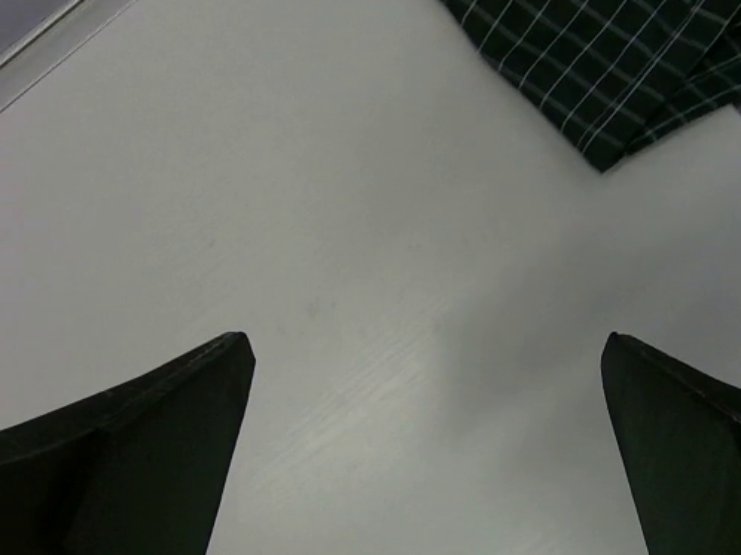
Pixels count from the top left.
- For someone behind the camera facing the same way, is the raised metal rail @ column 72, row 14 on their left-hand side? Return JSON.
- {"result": "yes"}
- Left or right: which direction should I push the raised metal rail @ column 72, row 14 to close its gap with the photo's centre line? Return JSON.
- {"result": "right"}
